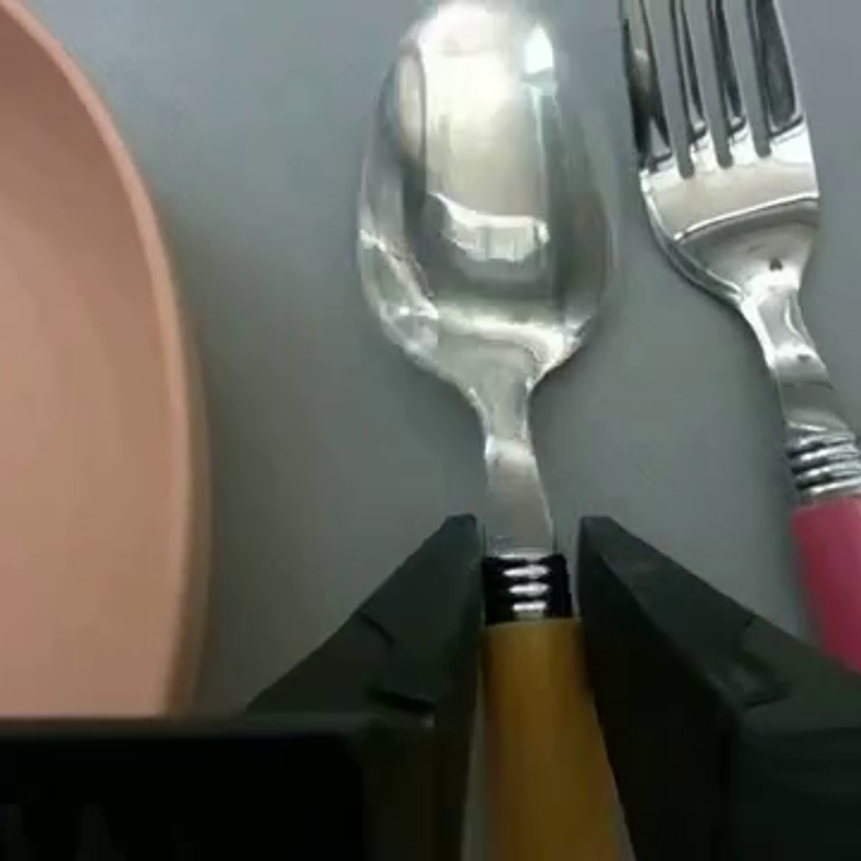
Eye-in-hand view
Suppose I rotate this shot 90° counterclockwise to make it portrait. Will the fork at pixel (790,312) sit higher or lower in the frame than the spoon at pixel (489,216)?

higher

To widen the gap between the fork at pixel (790,312) and the spoon at pixel (489,216) by moving only the spoon at pixel (489,216), should it be shoved right or left in the image?

left

